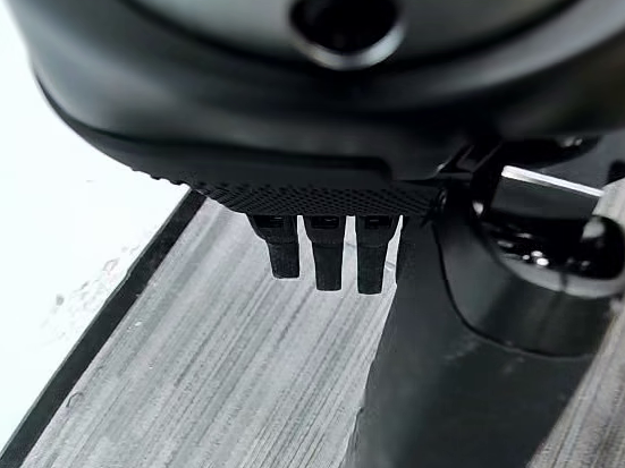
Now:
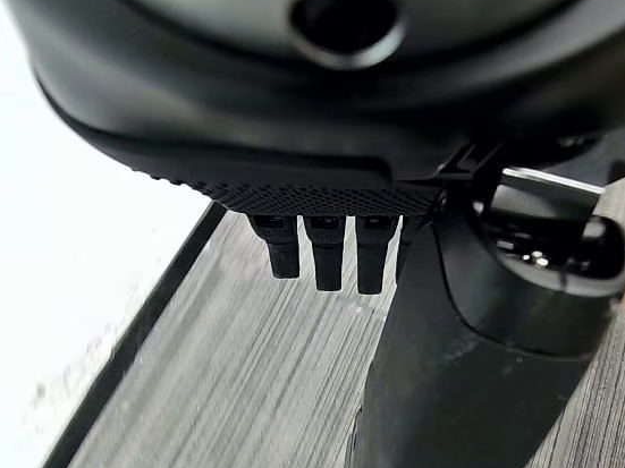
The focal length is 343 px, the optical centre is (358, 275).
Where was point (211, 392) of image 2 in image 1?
[220, 319]
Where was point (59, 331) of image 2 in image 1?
[80, 245]
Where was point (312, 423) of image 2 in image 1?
[312, 356]
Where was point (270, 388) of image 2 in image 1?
[275, 321]
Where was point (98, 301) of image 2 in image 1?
[117, 222]
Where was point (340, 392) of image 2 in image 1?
[341, 332]
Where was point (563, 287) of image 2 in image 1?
on the gripper
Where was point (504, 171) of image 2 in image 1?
on the gripper
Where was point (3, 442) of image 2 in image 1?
[24, 343]
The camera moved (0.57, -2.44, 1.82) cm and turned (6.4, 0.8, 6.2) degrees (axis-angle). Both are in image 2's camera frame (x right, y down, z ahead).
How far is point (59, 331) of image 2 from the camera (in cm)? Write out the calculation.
In image 1: (80, 245)
Lens distortion: small
Without the rotation = (80, 245) rotated by (-6.4, -0.8, -6.2) degrees = (72, 314)
Disparity in y = 314 − 331 = -17 px
Pixels from centre = 314 − 275 = 39 px
Depth = (focal length × move down − pixels from centre × move ahead) / disparity = (343 × (-2.44) − 39 × 1.82) / (-17) = (-836.92 − 70.98) / (-17) = -907.9 / (-17) = 53.4 cm
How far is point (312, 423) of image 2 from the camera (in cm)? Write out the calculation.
In image 1: (312, 356)
Lens distortion: small
Without the rotation = (312, 356) rotated by (-6.4, -0.8, -6.2) degrees = (317, 403)
Disparity in y = 403 − 423 = -20 px
Pixels from centre = 403 − 275 = 128 px
Depth = (focal length × move down − pixels from centre × move ahead) / disparity = (343 × (-2.44) − 128 × 1.82) / (-20) = (-836.92 − 232.96) / (-20) = -1069.88 / (-20) = 53.5 cm
